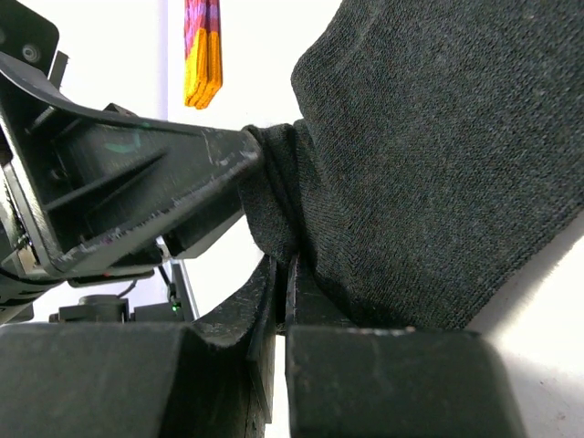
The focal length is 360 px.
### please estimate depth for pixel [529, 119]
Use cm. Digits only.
7

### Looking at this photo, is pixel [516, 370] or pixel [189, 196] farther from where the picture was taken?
pixel [189, 196]

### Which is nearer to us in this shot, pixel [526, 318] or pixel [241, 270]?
pixel [526, 318]

